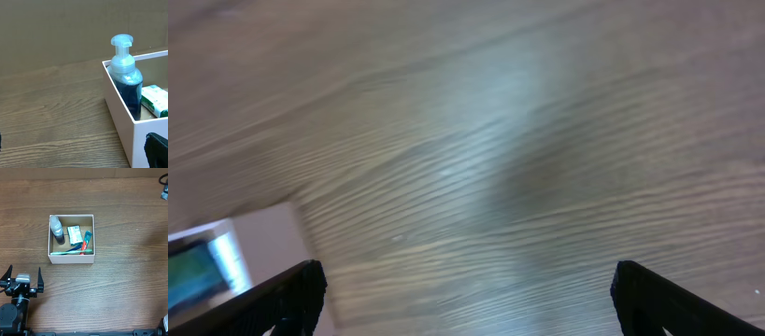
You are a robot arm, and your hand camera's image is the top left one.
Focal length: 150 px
Q: For the packet near 163,101, what's the left/right correction for the gripper?
A: Right 183 millimeters.
Q: What lateral correction lines the TCP up with the container near 123,116?
A: Right 74 millimeters.
Q: Can you confirm the jaws are lined up with the bottle near 126,74 to within 50 millimeters? Return a boolean.
A: False
Q: Distance from the jaw tips to the container near 123,116 along the approach axis?
A: 106 millimeters.
Q: How far forward must the end effector still travel before its fingertips draw even with the packet near 163,101?
A: 187 millimeters.
Q: How far ahead of your fingertips is the bottle near 126,74, counting only the way the gripper faces?
A: 173 millimeters.
